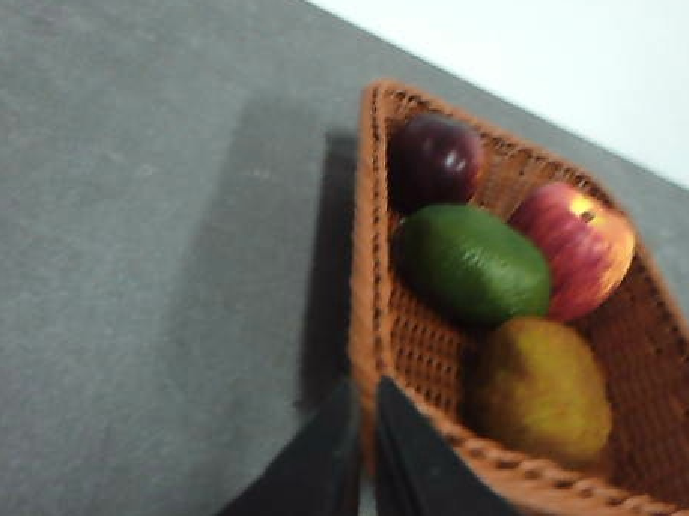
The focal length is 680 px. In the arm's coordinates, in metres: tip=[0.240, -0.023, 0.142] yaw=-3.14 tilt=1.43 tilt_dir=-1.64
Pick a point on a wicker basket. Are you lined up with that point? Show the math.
Wicker basket: at (379, 265)
Spot straight below the gripper: below the image
Offset right in the image ~ 0.028 m
Offset up in the image ~ 0.138 m
Image right, in the arm's axes = (cos(yaw), sin(yaw)) = (cos(-3.14), sin(-3.14)) = (-1.000, -0.002)
Image up, in the arm's axes = (-sin(yaw), cos(yaw)) = (0.002, -1.000)
Move = offset right * image right + offset up * image up = 0.028 * (-1.000, -0.002) + 0.138 * (0.002, -1.000) = (-0.028, -0.138) m
Target = tip + move = (0.240, -0.023) + (-0.028, -0.138) = (0.212, -0.161) m
Distance to move = sqrt((-0.028)**2 + (-0.138)**2) = 0.141 m
Lined up (within 0.02 m)? 0.141 >= 0.02, so no
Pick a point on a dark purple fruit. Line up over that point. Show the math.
Dark purple fruit: at (435, 161)
Spot straight below the gripper: below the image
Offset right in the image ~ 0.062 m
Offset up in the image ~ 0.266 m
Image right, in the arm's axes = (cos(yaw), sin(yaw)) = (cos(-3.14), sin(-3.14)) = (-1.000, -0.002)
Image up, in the arm's axes = (-sin(yaw), cos(yaw)) = (0.002, -1.000)
Move = offset right * image right + offset up * image up = 0.062 * (-1.000, -0.002) + 0.266 * (0.002, -1.000) = (-0.061, -0.266) m
Target = tip + move = (0.240, -0.023) + (-0.061, -0.266) = (0.179, -0.289) m
Distance to move = sqrt((-0.061)**2 + (-0.266)**2) = 0.273 m
Lined up to begin with (within 0.02 m)? 0.273 >= 0.02, so no
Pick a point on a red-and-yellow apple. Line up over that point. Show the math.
Red-and-yellow apple: at (575, 248)
Spot straight below the gripper: below the image
Offset right in the image ~ 0.139 m
Offset up in the image ~ 0.217 m
Image right, in the arm's axes = (cos(yaw), sin(yaw)) = (cos(-3.14), sin(-3.14)) = (-1.000, -0.002)
Image up, in the arm's axes = (-sin(yaw), cos(yaw)) = (0.002, -1.000)
Move = offset right * image right + offset up * image up = 0.139 * (-1.000, -0.002) + 0.217 * (0.002, -1.000) = (-0.139, -0.217) m
Target = tip + move = (0.240, -0.023) + (-0.139, -0.217) = (0.101, -0.240) m
Distance to move = sqrt((-0.139)**2 + (-0.217)**2) = 0.258 m
Lined up to begin with (within 0.02 m)? 0.258 >= 0.02, so no
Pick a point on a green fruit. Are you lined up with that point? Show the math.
Green fruit: at (473, 265)
Spot straight below the gripper: below the image
Offset right in the image ~ 0.081 m
Offset up in the image ~ 0.185 m
Image right, in the arm's axes = (cos(yaw), sin(yaw)) = (cos(-3.14), sin(-3.14)) = (-1.000, -0.002)
Image up, in the arm's axes = (-sin(yaw), cos(yaw)) = (0.002, -1.000)
Move = offset right * image right + offset up * image up = 0.081 * (-1.000, -0.002) + 0.185 * (0.002, -1.000) = (-0.081, -0.185) m
Target = tip + move = (0.240, -0.023) + (-0.081, -0.185) = (0.159, -0.208) m
Distance to move = sqrt((-0.081)**2 + (-0.185)**2) = 0.202 m
Lined up (within 0.02 m)? 0.202 >= 0.02, so no
